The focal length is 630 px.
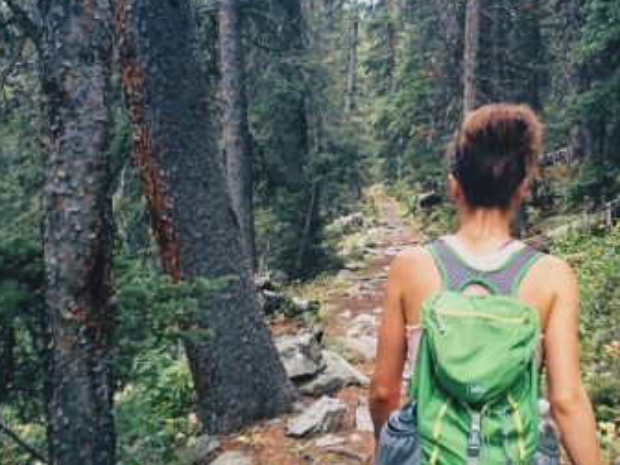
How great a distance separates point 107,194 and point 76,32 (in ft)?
3.24

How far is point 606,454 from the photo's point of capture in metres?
4.41

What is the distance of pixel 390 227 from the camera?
25.0 meters

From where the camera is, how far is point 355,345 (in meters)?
9.91

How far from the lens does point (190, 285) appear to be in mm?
5016

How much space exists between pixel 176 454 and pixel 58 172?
11.3 ft

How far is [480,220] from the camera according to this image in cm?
228

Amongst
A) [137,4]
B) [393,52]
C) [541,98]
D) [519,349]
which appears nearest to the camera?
[519,349]

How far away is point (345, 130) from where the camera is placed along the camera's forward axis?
71.9 ft

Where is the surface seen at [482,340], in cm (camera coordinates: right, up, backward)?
(56, -35, -195)

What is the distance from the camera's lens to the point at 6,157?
1885cm

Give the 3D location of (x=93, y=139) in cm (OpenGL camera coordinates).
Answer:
(-127, 57, -426)

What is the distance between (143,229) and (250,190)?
2460 millimetres

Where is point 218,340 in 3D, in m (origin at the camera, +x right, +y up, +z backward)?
(-0.88, -1.13, -6.82)

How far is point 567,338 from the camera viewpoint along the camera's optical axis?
214 cm

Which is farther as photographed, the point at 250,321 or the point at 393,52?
the point at 393,52

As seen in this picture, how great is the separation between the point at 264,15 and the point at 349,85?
28683 mm

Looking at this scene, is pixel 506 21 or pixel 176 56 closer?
pixel 176 56

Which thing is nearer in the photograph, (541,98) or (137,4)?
(137,4)

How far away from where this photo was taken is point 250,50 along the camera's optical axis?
16243 millimetres

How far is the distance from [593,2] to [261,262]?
11412 millimetres

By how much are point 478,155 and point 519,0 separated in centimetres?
1849

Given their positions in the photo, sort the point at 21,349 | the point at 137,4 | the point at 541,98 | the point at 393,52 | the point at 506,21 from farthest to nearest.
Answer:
the point at 393,52 > the point at 541,98 > the point at 506,21 > the point at 137,4 > the point at 21,349
